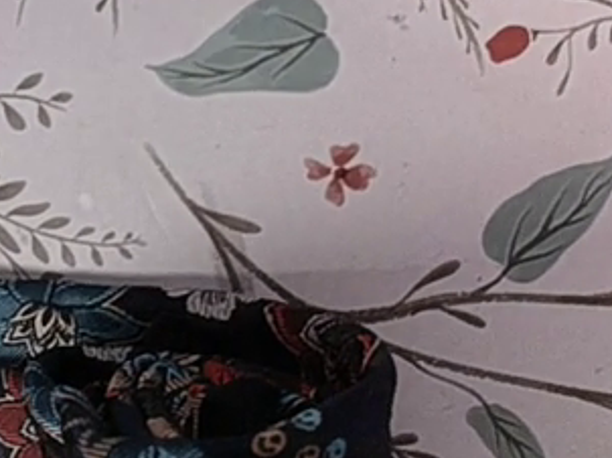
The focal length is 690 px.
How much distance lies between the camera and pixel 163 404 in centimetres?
9.8

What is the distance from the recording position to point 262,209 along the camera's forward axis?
123 mm

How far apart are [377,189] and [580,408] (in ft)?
0.182

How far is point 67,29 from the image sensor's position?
0.126 metres

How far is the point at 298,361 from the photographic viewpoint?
111 millimetres

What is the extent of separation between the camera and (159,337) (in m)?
0.120

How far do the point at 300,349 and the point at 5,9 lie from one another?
0.090 meters

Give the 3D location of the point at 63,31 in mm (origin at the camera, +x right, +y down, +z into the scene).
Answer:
(-48, -39, 126)

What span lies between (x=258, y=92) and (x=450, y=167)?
0.121 ft

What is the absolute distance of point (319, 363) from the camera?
0.109 meters

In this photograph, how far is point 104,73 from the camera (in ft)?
0.412

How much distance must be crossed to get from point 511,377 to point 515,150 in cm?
4.0

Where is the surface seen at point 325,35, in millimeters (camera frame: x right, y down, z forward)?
(4, -34, 120)

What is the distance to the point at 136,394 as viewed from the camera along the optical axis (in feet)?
0.321

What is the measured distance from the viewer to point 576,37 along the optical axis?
4.51 inches

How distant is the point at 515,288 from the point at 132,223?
0.232ft

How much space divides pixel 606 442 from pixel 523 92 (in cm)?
6.6

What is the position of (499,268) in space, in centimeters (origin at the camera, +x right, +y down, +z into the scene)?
(3.4, 0.7, 11.9)
